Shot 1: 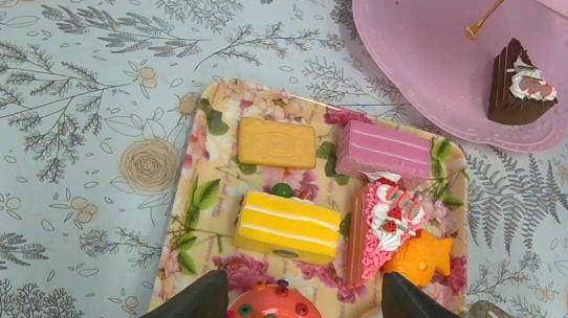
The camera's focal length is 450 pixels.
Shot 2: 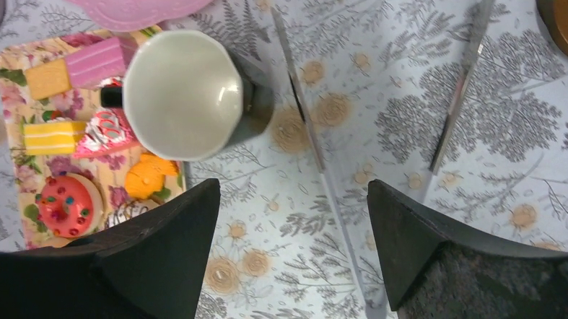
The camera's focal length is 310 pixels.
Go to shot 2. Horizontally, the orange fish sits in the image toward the left.
